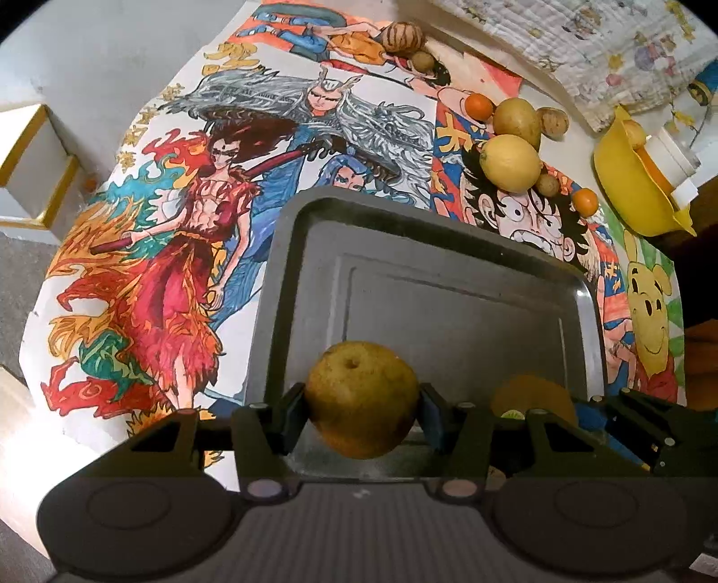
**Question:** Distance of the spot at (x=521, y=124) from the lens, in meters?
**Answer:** Roughly 0.291 meters from the viewpoint.

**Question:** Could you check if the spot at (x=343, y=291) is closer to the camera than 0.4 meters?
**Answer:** yes

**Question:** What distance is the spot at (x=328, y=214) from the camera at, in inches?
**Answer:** About 9.0 inches from the camera.

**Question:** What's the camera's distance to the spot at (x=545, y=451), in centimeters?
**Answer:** The camera is 6.8 centimeters from the spot at (x=545, y=451).

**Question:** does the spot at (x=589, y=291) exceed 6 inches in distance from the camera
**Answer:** yes

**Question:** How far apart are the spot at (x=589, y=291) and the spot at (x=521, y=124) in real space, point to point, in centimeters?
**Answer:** Around 19.3 centimeters.

